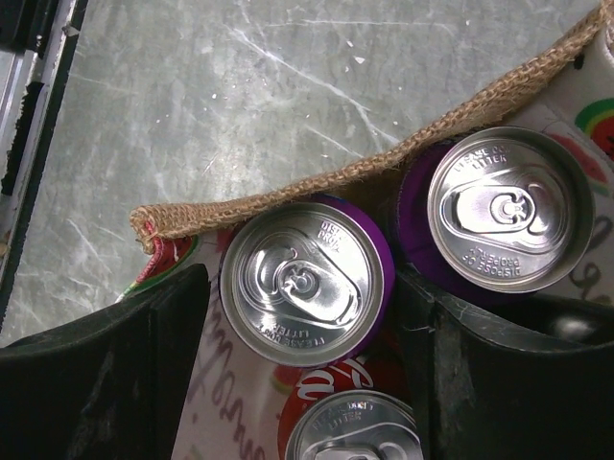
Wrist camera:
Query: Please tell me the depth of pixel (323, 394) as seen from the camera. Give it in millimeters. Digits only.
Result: 133
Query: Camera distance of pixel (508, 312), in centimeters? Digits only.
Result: 12.6
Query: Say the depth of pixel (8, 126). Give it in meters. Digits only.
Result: 0.284
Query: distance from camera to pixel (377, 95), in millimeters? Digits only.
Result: 245
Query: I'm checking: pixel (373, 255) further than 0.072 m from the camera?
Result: Yes
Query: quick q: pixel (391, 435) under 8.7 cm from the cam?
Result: No
